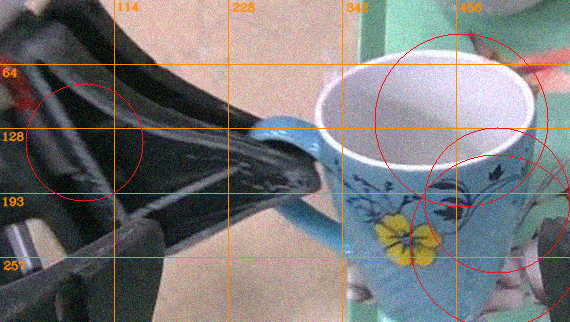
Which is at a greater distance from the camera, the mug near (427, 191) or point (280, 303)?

point (280, 303)

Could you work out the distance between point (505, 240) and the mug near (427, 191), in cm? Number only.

4.9

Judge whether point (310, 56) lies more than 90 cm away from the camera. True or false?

False

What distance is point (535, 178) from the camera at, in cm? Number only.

31.8

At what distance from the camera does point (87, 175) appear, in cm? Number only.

24.4

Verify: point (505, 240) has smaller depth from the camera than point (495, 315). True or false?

True

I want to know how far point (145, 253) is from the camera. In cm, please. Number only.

14.0

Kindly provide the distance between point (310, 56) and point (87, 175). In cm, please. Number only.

20.8

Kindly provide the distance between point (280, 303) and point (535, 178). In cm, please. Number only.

16.5

